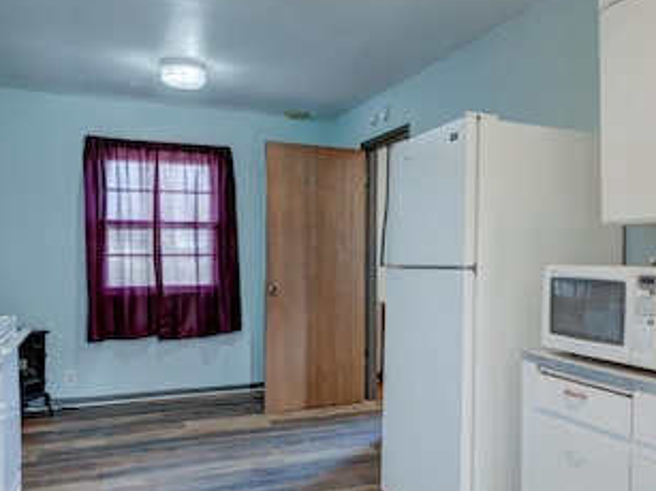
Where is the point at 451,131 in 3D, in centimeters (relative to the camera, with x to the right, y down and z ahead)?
(49, -44, 242)

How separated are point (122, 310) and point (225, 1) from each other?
114 inches

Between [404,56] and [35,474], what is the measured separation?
316 cm

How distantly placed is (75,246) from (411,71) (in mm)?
2951

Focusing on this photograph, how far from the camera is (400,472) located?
2.82 meters

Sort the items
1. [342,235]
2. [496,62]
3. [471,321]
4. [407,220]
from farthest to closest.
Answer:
[342,235] → [496,62] → [407,220] → [471,321]

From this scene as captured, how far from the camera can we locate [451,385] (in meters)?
2.40

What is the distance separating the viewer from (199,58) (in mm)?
4144

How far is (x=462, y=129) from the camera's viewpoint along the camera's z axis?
2.34 metres

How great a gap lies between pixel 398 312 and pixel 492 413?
72 centimetres

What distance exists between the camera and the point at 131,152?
209 inches

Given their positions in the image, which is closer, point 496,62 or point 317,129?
point 496,62

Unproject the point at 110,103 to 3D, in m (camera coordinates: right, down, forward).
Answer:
(-1.68, -1.11, 5.37)

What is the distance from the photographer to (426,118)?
163 inches

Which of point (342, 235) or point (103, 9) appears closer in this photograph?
point (103, 9)

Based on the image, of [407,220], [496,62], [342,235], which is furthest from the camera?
[342,235]

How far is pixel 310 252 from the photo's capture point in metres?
5.00

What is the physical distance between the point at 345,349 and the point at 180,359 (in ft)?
4.72

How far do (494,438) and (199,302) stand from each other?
3.55 metres

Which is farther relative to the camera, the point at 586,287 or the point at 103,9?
the point at 103,9

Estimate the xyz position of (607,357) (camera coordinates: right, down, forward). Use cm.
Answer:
(86, 34, 182)

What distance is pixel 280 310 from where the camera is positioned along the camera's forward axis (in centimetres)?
490

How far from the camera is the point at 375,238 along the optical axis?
5.19 meters
